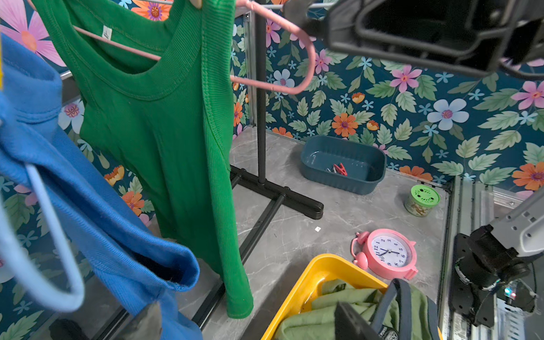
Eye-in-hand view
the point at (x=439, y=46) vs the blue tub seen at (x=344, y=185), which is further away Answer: blue tub seen at (x=344, y=185)
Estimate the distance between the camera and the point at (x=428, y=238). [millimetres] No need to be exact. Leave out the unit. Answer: 645
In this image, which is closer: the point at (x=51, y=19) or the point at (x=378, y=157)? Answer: point at (x=51, y=19)
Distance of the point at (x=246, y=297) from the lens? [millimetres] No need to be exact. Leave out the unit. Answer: 411
